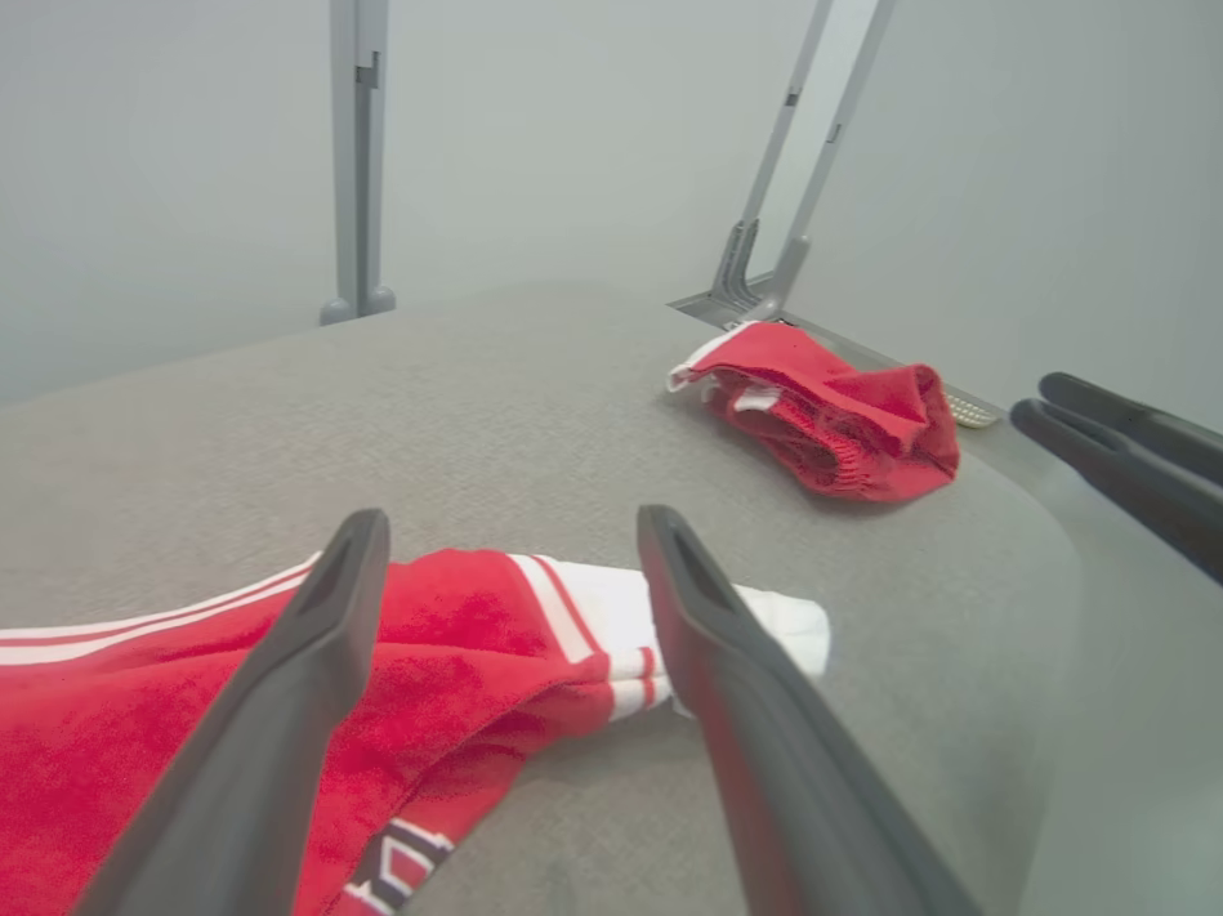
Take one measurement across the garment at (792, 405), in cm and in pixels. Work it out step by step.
Real size ≈ 19.8 cm
Edges: (673, 370), (959, 455)
Size in pixels = √((959 − 673)² + (455 − 370)²) = 298 px
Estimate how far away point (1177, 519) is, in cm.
16.7
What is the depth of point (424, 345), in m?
0.454
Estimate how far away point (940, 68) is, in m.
1.009
